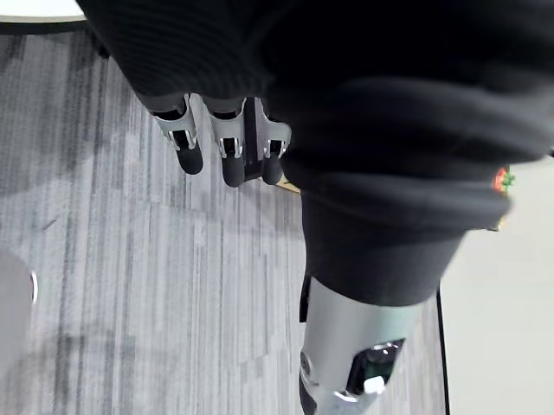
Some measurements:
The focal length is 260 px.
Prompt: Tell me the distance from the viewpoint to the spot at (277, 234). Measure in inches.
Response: 40.5in, roughly.

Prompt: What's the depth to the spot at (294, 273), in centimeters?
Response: I'd say 107.7cm.

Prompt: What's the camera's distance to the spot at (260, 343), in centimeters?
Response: Roughly 90.0cm.

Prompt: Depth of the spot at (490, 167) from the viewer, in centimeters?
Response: 4.8cm.

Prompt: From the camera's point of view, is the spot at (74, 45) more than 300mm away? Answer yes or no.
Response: yes

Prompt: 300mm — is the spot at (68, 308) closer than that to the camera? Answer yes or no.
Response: no

